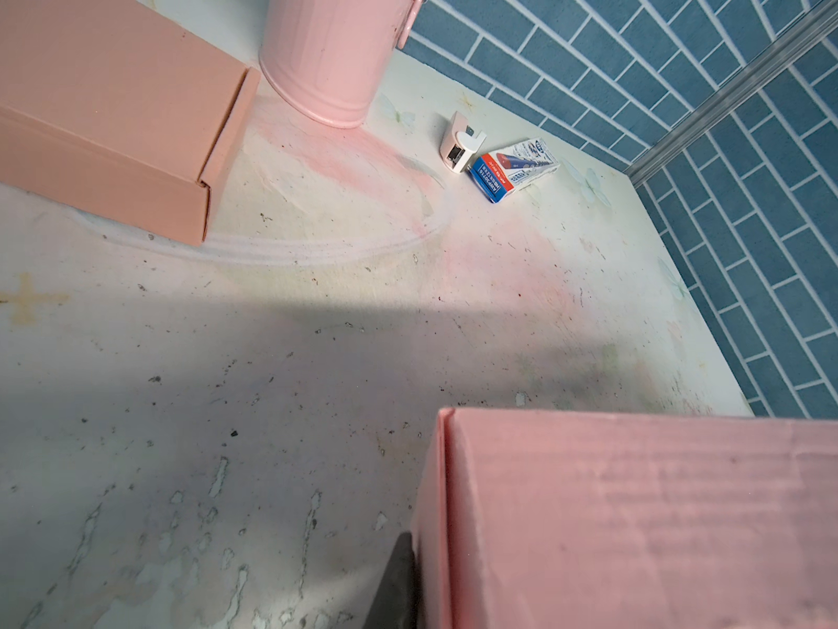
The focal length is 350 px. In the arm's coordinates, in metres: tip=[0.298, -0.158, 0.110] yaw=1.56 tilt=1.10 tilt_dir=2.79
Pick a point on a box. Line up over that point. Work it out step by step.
Box: at (96, 106)
Where the gripper would land: (309, 558)
Gap right in the image ≈ -0.134 m
Gap up in the image ≈ 0.164 m
Image right, in the arm's axes = (cos(yaw), sin(yaw)) = (cos(1.56), sin(1.56)) = (0.011, 1.000)
Image up, in the arm's axes = (-sin(yaw), cos(yaw)) = (-1.000, 0.011)
Move = gap right × image right + gap up × image up = -0.134 × (0.011, 1.000) + 0.164 × (-1.000, 0.011) = (-0.165, -0.132) m
Goal = tip + move = (0.298, -0.158) + (-0.165, -0.132) = (0.133, -0.290) m
Length of the move = √((-0.165)² + (-0.132)²) = 0.211 m
Lined up before moving (within 0.02 m)? 0.211 ≥ 0.02, so no
